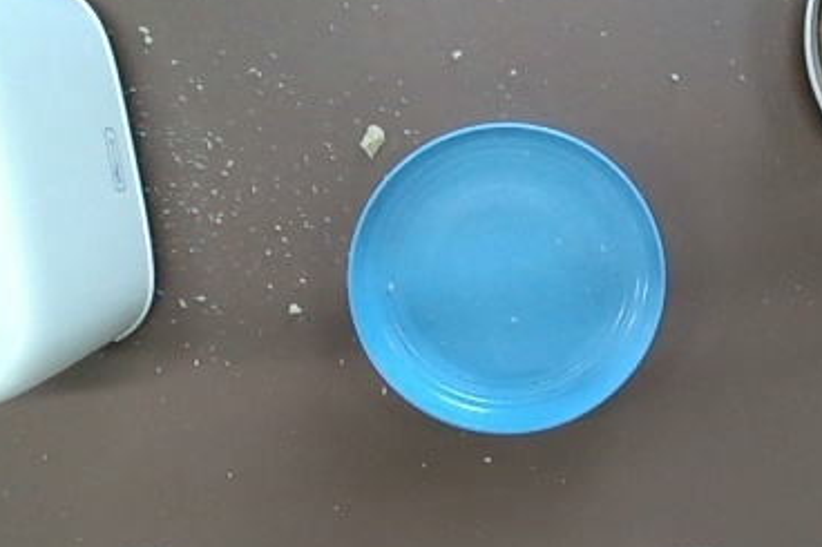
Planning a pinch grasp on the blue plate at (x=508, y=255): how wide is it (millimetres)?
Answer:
197 mm.
